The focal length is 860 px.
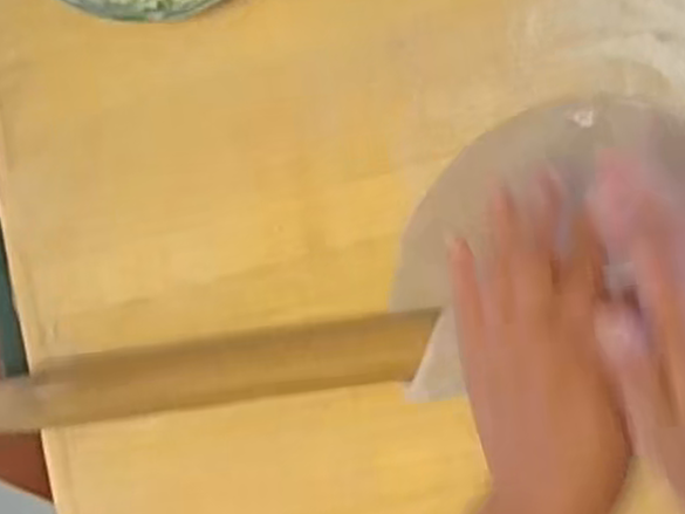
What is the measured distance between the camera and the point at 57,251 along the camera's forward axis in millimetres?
552

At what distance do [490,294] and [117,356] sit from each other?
0.805ft

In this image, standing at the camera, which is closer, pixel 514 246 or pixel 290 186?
pixel 514 246

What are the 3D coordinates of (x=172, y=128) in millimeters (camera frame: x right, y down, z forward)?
(-105, -80, 539)

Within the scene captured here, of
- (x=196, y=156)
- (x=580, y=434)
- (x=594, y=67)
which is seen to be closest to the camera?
(x=580, y=434)

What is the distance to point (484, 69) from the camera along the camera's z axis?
0.494m

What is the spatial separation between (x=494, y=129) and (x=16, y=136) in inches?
11.82

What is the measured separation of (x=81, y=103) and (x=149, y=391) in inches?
7.42

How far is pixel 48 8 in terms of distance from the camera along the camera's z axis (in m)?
0.550

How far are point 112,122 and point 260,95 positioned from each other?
0.318 ft

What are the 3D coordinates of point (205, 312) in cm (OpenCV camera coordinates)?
(-8.2, 3.2, 52.9)

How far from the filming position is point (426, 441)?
506 millimetres

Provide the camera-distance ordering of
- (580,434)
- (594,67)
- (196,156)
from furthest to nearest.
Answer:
(196,156), (594,67), (580,434)

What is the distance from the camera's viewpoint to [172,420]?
0.538 meters

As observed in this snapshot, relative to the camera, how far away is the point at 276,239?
0.523 metres

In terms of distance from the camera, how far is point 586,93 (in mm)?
479

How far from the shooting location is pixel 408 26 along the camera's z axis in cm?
50.5

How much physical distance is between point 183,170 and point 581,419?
29.2 centimetres

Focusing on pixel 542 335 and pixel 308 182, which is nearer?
pixel 542 335

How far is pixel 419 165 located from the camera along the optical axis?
50.3 cm

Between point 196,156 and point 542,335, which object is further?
point 196,156

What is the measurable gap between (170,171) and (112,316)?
0.312ft

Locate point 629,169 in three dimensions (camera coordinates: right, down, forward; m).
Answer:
(0.130, -0.040, 0.382)
